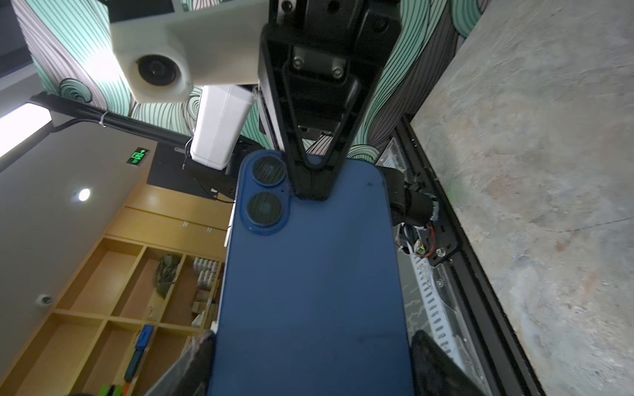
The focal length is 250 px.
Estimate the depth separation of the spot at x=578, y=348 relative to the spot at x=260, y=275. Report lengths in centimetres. It's 16 centimetres deeper.
